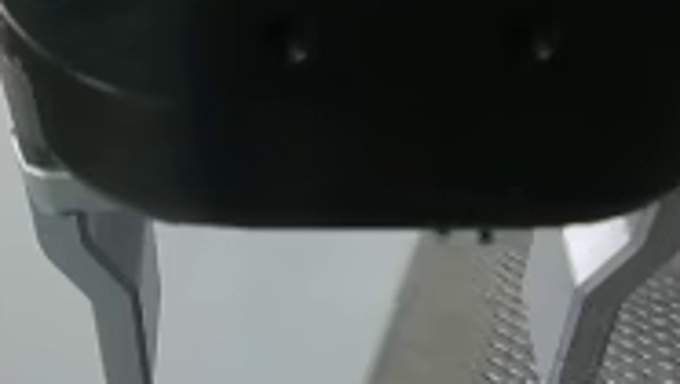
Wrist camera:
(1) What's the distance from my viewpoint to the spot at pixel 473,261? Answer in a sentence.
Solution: It's roughly 74 centimetres from the lens.
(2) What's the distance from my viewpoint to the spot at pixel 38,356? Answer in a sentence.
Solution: It's roughly 151 centimetres from the lens.
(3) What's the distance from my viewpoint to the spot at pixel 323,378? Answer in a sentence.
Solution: It's roughly 143 centimetres from the lens.
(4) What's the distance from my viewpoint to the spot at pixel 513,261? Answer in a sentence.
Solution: It's roughly 75 centimetres from the lens.
